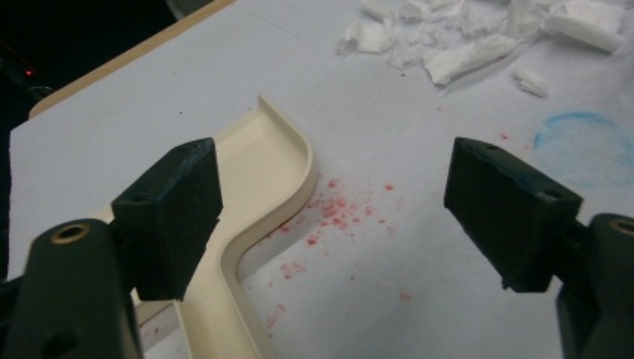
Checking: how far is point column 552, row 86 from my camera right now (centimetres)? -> Somewhere near 18.6 centimetres.
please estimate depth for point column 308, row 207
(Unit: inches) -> 7.0 inches.
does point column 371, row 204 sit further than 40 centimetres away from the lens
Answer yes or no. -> No
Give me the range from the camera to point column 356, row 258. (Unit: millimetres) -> Approximately 154 millimetres.
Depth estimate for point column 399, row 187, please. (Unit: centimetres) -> That's 17.1 centimetres.
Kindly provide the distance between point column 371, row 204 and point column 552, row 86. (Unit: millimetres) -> Approximately 129 millimetres.
